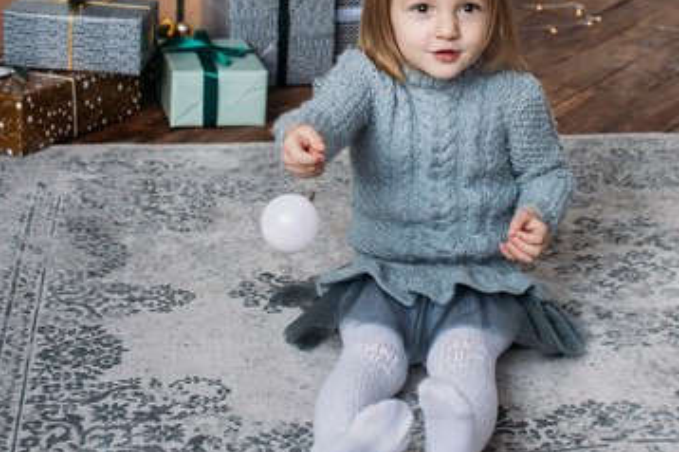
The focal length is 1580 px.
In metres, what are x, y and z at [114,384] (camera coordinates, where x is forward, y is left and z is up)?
(1.78, 0.25, -0.18)

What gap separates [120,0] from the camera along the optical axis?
288 cm

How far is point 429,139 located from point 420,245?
13 centimetres

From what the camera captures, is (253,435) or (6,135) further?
(6,135)

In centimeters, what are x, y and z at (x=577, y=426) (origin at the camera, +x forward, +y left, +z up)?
(170, -26, -22)

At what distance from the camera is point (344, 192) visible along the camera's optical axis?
2.45m

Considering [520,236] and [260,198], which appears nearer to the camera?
[520,236]

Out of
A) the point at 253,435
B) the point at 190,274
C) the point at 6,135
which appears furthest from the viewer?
the point at 6,135

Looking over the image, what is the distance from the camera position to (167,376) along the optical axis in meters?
1.81

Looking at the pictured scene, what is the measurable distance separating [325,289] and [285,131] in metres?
0.27

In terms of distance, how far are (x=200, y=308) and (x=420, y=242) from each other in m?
0.32

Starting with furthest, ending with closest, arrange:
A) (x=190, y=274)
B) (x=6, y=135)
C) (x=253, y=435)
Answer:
(x=6, y=135) → (x=190, y=274) → (x=253, y=435)

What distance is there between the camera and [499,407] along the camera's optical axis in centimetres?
175

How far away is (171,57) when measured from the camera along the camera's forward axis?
284cm

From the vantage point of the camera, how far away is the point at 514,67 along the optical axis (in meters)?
1.85

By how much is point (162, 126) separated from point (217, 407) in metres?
1.15

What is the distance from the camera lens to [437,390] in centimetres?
149

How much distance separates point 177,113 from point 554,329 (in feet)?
3.59

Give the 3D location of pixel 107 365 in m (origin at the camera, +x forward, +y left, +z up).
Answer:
(1.83, 0.26, -0.16)

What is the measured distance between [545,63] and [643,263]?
1186mm

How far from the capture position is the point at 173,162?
2.57m

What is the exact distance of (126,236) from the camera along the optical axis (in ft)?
7.37

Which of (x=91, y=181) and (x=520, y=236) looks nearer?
(x=520, y=236)
